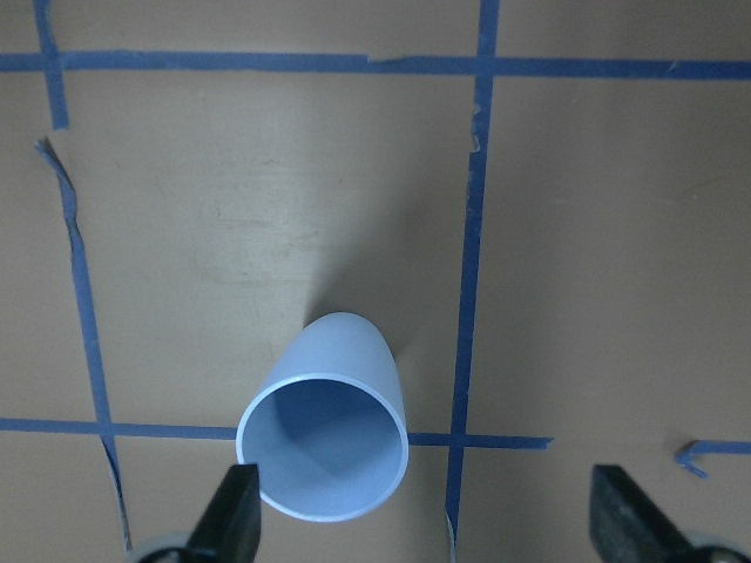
L/R of the pale-blue plastic cup at x=322, y=428 w.r.t. gripper: left
